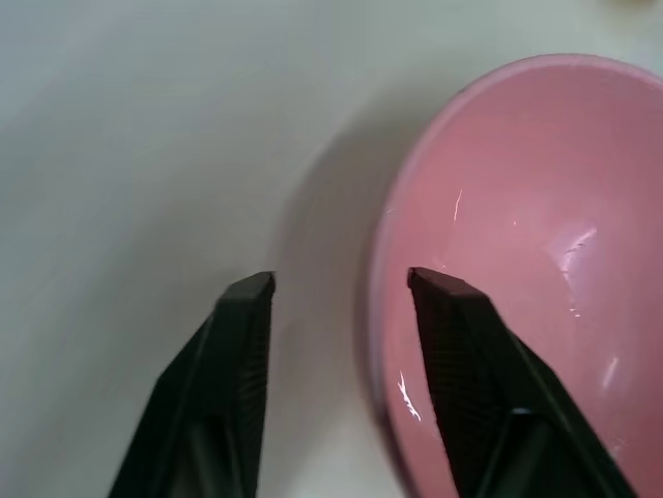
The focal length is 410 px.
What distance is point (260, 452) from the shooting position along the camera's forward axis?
0.263ft

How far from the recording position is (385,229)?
8.9 centimetres

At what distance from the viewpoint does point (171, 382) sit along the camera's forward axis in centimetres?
6.3

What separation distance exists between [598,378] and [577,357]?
11 millimetres

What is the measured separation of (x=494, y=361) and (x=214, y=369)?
4.4cm

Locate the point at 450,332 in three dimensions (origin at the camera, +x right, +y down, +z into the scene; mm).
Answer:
(23, 15, 75)

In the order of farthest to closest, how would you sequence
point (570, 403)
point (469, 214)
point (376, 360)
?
point (469, 214) > point (376, 360) > point (570, 403)

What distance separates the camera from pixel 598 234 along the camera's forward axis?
0.143m

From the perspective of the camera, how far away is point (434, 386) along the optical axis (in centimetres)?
8.2

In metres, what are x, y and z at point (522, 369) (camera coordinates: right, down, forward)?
(0.031, 0.019, 0.063)

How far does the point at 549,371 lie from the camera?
65mm

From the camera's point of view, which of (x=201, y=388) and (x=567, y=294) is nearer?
(x=201, y=388)

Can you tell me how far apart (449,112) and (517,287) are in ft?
0.259

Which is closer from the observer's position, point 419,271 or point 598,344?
point 419,271

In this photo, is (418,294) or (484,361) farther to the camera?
(418,294)

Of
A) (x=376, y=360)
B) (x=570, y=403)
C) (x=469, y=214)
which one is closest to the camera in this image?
(x=570, y=403)

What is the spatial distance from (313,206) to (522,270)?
7.6cm

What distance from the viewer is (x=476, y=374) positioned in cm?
6.6

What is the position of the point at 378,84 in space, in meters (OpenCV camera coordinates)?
(0.019, -0.060, 0.148)

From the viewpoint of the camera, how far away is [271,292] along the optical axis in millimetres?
88

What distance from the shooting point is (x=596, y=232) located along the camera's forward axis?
14.2 cm

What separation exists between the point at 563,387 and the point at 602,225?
4.04 inches
